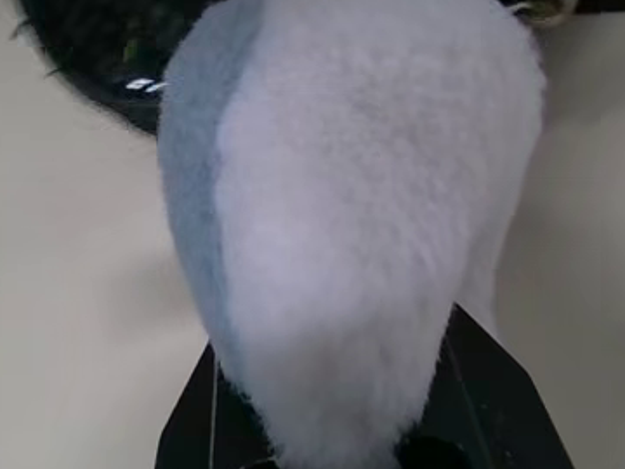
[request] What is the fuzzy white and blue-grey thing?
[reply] Something soft and plush, perhaps a stuffed toy
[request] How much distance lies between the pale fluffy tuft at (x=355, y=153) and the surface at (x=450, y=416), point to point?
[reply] About 1.0 inches.
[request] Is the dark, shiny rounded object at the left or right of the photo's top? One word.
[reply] Left
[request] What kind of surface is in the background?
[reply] It is a plain, smooth, off-white surface.
